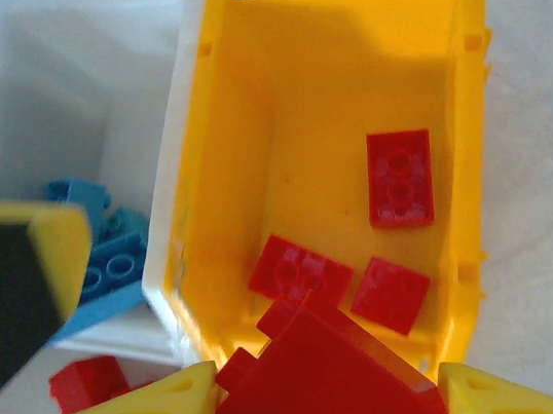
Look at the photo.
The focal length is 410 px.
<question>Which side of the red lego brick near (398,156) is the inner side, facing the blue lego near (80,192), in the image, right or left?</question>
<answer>left</answer>
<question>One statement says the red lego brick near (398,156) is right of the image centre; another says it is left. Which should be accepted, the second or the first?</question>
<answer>the first</answer>
